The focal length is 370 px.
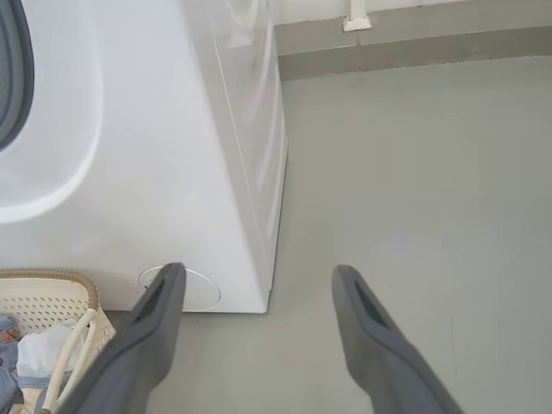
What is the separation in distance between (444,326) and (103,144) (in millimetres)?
436

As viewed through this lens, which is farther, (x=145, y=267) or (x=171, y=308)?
(x=145, y=267)

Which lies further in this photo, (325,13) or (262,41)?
(325,13)

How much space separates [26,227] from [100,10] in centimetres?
28.6

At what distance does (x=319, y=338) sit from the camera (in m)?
0.484

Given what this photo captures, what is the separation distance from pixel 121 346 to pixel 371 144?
0.734 m

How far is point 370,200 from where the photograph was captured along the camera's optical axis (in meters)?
0.651

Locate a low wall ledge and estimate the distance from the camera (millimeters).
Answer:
(482,26), 925 millimeters

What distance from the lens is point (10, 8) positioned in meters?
0.261

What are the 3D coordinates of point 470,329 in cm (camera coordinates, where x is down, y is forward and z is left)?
(14.7, 46.8, -23.2)

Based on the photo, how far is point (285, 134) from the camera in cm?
75.8

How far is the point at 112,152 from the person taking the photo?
327mm

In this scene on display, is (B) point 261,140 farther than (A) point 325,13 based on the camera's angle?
No

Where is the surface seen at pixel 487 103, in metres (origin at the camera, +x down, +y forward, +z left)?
(-0.210, 0.802, -0.428)

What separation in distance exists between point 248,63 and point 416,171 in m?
0.396

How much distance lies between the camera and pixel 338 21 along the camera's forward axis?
1.043 m

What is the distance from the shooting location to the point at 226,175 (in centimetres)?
33.7

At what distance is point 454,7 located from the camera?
1035 mm
